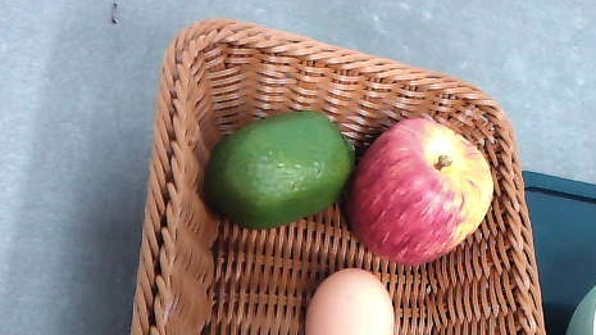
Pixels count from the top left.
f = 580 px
Question: Would the apple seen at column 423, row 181 mostly fit inside a crop of the image's left half?
Answer: No

Question: If the items were listed from top to bottom as they appear in the image, would the egg seen at column 349, row 322 come before the apple?
Answer: No

